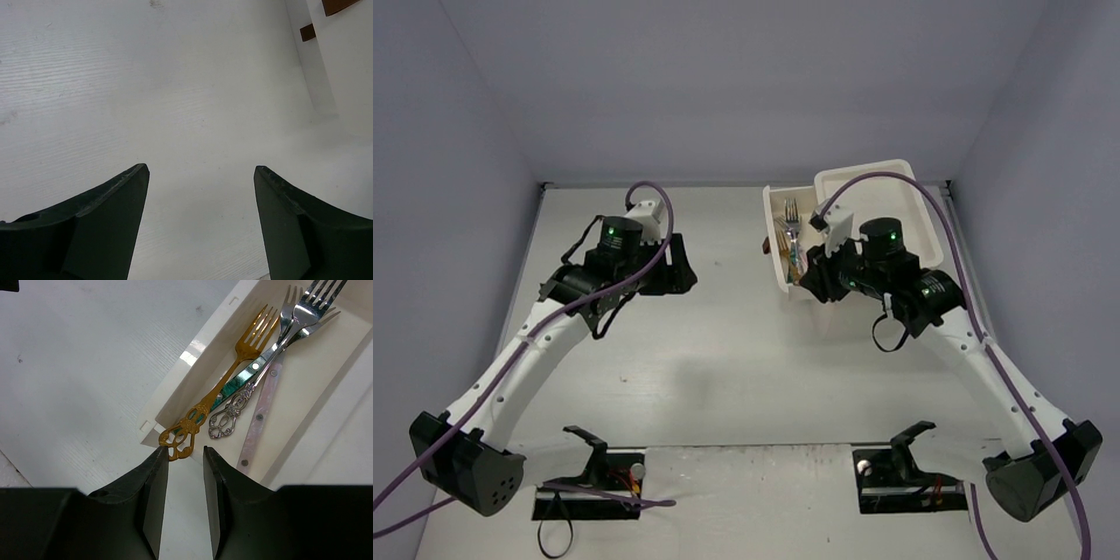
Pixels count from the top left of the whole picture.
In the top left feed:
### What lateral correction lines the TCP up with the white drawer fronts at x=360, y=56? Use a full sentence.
The side offset from the fingertips to the white drawer fronts at x=360, y=56 works out to 14.0 centimeters to the right.

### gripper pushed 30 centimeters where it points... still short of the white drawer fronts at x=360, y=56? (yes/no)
No

